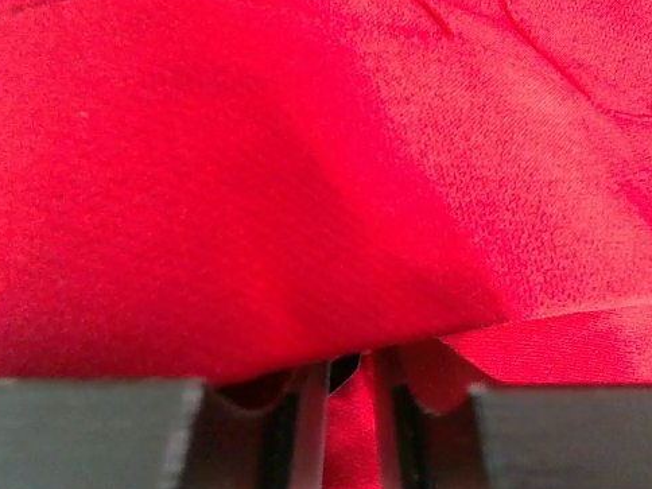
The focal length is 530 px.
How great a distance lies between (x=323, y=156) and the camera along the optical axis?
9.9cm

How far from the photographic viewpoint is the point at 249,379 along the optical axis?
0.264 feet

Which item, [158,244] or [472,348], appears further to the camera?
[472,348]

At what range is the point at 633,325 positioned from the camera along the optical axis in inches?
6.02

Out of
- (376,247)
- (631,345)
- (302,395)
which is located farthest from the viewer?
(631,345)

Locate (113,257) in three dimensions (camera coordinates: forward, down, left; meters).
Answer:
(0.092, 0.002, 0.036)

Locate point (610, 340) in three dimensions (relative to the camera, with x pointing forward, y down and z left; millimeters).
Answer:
(153, 29, -86)

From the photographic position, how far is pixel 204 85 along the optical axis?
0.340 ft

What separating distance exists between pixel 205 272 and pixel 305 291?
18mm

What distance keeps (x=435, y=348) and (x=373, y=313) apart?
0.042 ft

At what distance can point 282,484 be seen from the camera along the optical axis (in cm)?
6.2

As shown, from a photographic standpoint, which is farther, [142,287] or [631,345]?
[631,345]

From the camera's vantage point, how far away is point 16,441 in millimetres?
35

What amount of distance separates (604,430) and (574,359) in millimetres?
137

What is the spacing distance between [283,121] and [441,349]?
0.052 m

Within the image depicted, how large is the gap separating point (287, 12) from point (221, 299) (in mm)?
60

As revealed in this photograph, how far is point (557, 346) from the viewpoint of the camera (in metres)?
0.155

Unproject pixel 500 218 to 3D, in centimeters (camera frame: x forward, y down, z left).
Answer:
(10.2, -0.5, -3.5)

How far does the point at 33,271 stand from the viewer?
0.091 metres

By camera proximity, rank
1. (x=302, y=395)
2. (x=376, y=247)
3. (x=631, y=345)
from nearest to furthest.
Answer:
(x=302, y=395) < (x=376, y=247) < (x=631, y=345)

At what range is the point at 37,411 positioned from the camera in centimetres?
3.6

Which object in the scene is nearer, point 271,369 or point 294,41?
point 271,369

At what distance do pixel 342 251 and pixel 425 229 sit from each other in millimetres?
17
